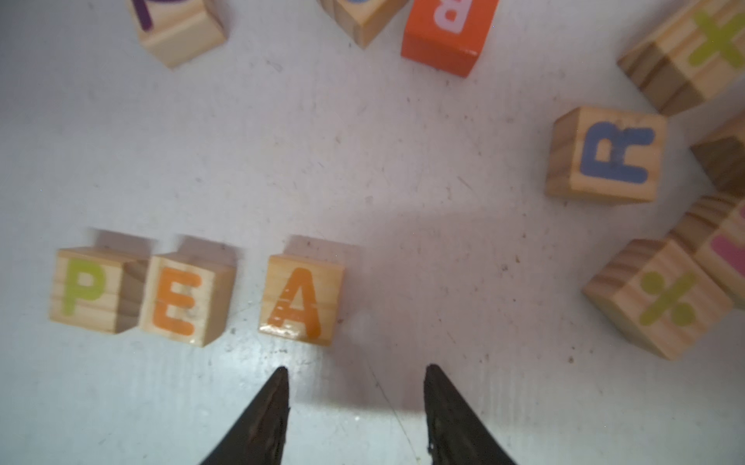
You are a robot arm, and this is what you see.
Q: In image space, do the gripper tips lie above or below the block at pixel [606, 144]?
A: Below
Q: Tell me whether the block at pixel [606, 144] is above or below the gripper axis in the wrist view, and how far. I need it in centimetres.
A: Up: 7.2 centimetres
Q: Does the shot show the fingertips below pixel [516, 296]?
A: Yes
